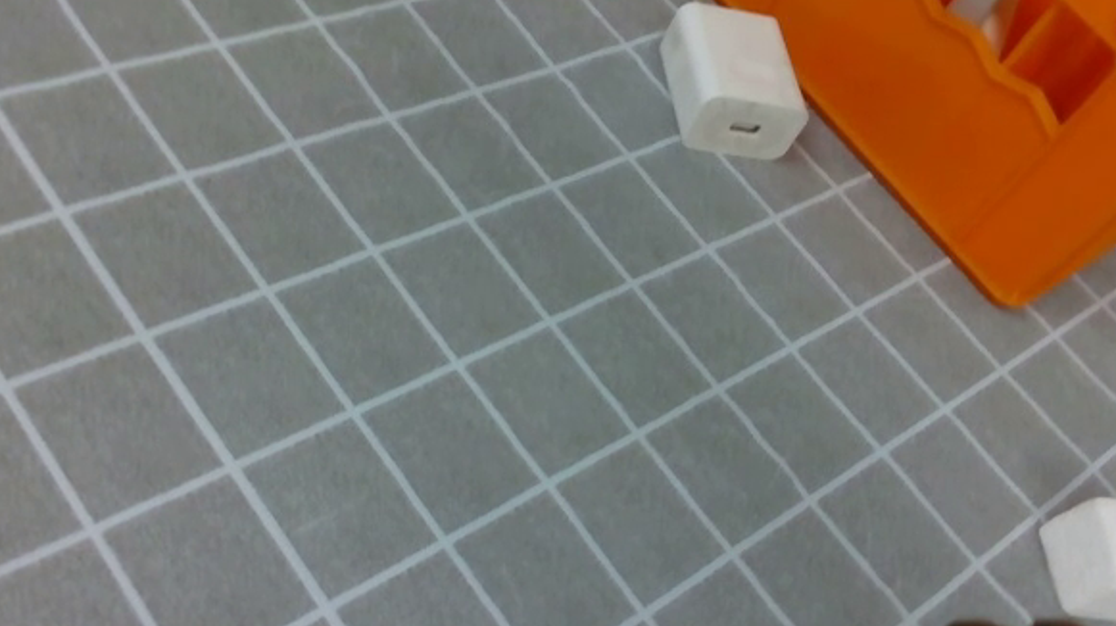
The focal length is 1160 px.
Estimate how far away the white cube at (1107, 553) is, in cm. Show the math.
True span ≈ 4.2 cm
Edges: (1107, 498), (1107, 621)
Span in the image = 621 - 498 = 123 px
Depth = focal length * true span / span in the image = 1160 * 4.2 / 123 = 39.6 cm
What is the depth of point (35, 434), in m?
0.310
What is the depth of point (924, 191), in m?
0.480
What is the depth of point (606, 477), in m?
0.363
